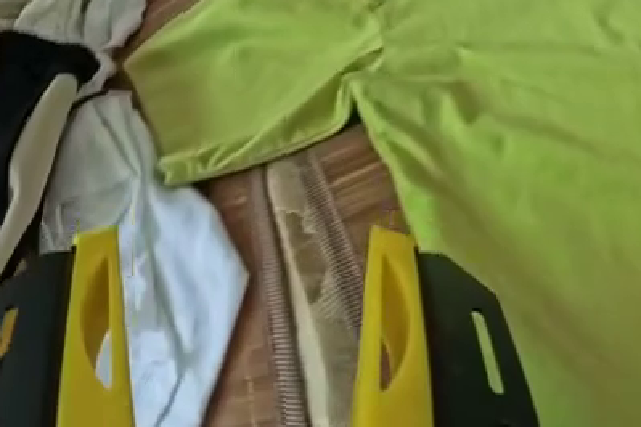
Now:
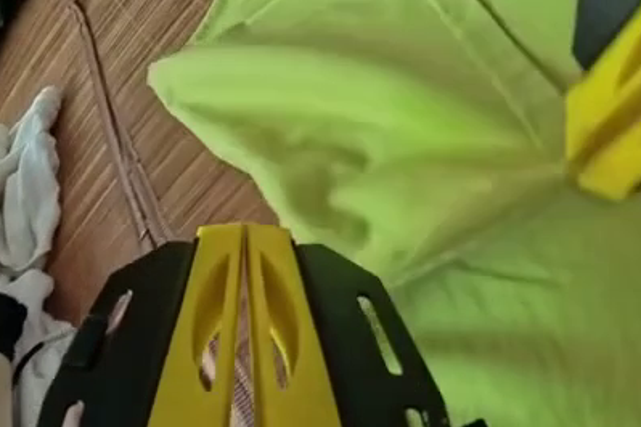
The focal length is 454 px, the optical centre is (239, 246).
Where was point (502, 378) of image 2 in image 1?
[513, 142]
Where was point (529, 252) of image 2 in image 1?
[544, 80]
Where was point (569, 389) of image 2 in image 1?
[561, 158]
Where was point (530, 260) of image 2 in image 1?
[544, 84]
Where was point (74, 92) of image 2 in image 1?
out of view
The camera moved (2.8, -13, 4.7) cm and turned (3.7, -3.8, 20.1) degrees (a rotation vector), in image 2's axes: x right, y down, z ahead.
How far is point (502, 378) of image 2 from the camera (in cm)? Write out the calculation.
Match in image 1: (513, 142)
Lens distortion: too large to triangulate
Depth: about 14.3 cm
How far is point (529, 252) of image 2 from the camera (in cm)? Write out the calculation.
Match in image 1: (544, 80)
Lens distortion: too large to triangulate
Depth: about 15.0 cm
